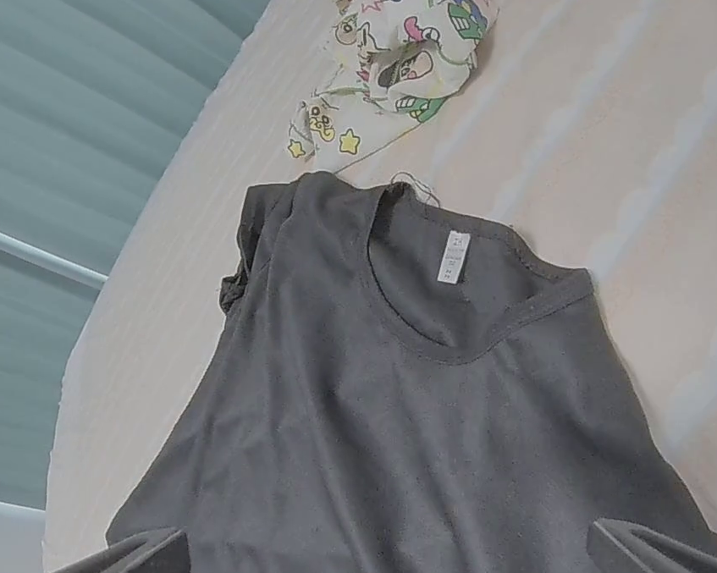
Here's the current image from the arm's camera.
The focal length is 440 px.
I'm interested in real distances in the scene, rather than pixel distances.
* **distance the spot at pixel column 687, row 113 to the spot at pixel column 293, row 201:** 32.3cm.
* **distance the spot at pixel column 581, row 224 to the spot at pixel column 162, row 307:** 65.8cm.
* **distance the spot at pixel column 24, row 559 to the spot at pixel column 710, row 160:** 292.5cm.
* **camera depth of the spot at pixel column 710, row 160:** 17.0cm.
* **depth of the spot at pixel column 625, row 220:** 19.5cm.
